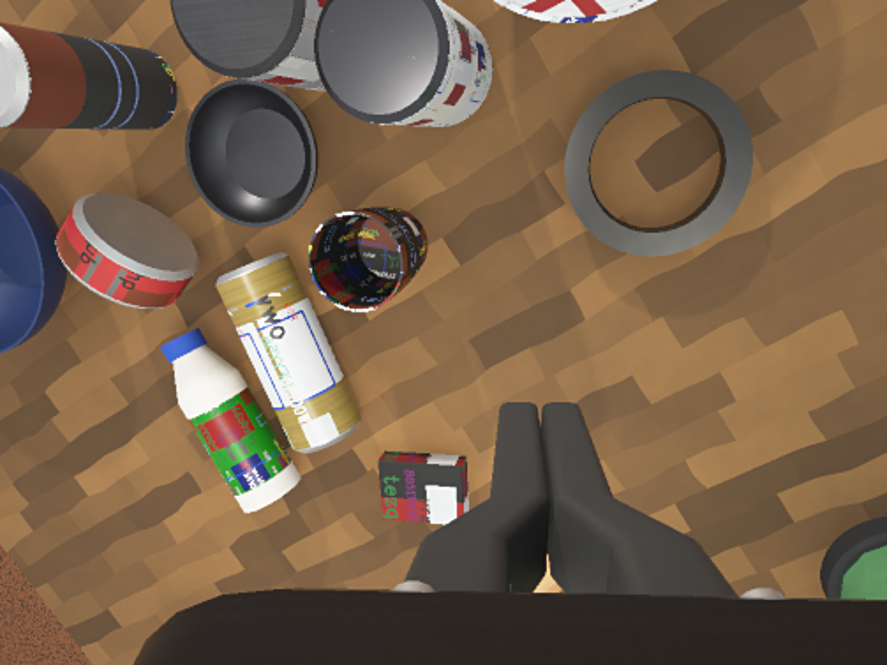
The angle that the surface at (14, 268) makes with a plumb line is 89°.
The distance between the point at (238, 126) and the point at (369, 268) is 130 mm.
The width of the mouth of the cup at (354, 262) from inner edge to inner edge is 56 mm.
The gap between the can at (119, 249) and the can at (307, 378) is 19 mm.
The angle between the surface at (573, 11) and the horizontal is 59°.
